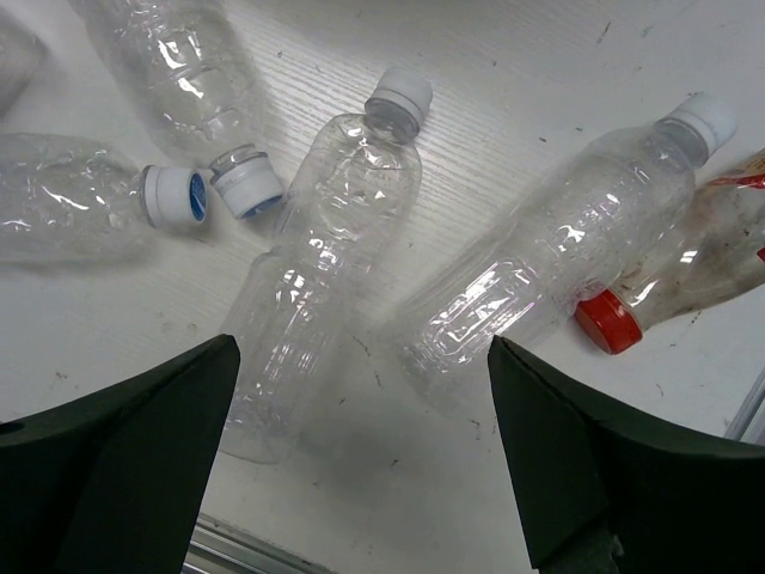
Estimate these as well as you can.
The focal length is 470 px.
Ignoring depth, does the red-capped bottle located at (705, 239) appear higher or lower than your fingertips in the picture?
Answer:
higher
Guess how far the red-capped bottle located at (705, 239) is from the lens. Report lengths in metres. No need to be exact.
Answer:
0.24
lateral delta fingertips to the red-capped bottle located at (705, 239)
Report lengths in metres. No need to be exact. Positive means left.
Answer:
-0.17
